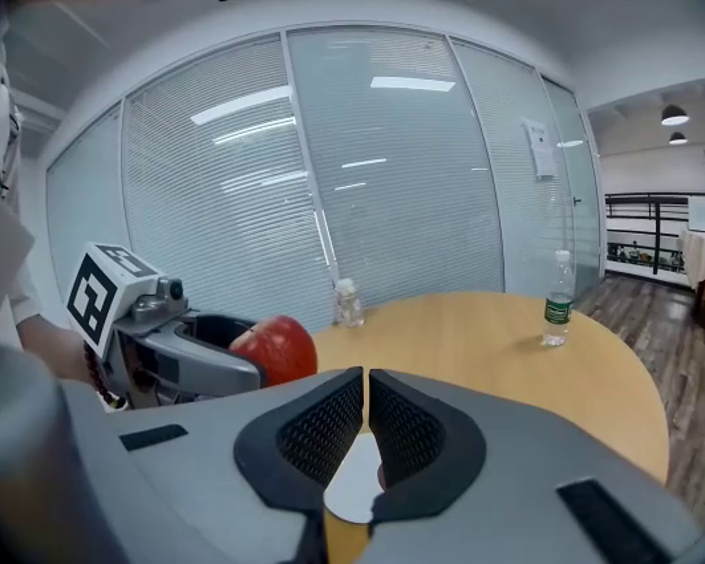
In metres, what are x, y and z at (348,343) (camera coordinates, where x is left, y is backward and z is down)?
(0.015, -0.681, 0.211)

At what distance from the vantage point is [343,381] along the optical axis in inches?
3.75

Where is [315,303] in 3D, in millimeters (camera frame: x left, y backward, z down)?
(185, -994, 106)

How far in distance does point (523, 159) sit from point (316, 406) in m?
1.788

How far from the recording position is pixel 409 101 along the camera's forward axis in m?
0.830

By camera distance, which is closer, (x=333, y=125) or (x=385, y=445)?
(x=385, y=445)

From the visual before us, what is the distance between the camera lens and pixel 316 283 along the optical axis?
38.39 inches

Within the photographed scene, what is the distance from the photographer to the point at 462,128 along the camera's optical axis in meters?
0.898

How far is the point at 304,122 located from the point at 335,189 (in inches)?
14.69

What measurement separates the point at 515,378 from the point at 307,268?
2.891ft

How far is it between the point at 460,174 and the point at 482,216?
29.3cm

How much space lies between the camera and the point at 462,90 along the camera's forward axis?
0.841m

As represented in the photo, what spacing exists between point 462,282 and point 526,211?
0.754m

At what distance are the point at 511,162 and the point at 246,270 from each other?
5.749ft

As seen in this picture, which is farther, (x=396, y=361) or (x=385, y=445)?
(x=396, y=361)

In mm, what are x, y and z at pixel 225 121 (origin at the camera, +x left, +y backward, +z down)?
(650, -736, -779)

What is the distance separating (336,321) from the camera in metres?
0.844

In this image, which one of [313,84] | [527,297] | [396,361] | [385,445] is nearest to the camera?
[385,445]

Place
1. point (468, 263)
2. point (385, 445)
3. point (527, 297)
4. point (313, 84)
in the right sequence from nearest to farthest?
1. point (385, 445)
2. point (527, 297)
3. point (313, 84)
4. point (468, 263)

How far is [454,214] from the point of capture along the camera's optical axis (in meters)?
1.002

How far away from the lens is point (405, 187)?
36.78 inches

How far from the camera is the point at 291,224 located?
90.1 cm

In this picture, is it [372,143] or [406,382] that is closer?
[406,382]
